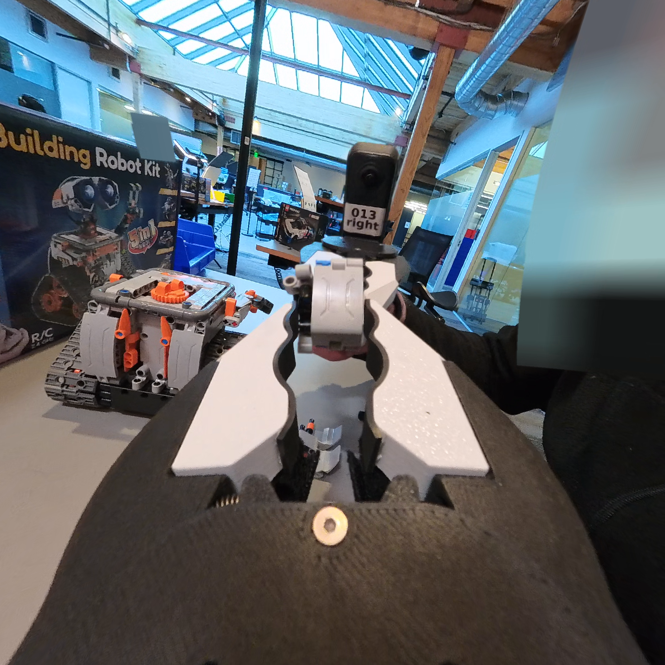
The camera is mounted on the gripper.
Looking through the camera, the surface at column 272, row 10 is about 177.3 inches away.
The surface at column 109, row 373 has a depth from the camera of 8.9 inches.
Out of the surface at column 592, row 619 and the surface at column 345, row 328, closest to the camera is the surface at column 592, row 619.
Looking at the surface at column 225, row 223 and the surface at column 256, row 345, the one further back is the surface at column 225, row 223.
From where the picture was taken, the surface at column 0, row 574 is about 5.8 inches away.
